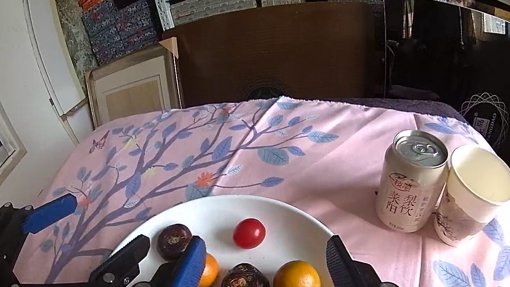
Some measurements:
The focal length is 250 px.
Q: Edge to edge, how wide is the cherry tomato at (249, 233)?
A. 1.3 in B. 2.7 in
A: A.
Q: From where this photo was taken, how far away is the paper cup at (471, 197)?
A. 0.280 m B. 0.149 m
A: B.
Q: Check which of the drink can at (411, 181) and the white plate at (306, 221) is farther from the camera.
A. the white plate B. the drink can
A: A.
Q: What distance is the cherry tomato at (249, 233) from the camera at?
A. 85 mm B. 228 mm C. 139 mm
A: B.
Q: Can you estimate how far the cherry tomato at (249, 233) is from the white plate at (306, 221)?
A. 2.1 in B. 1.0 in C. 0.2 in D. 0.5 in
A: A.
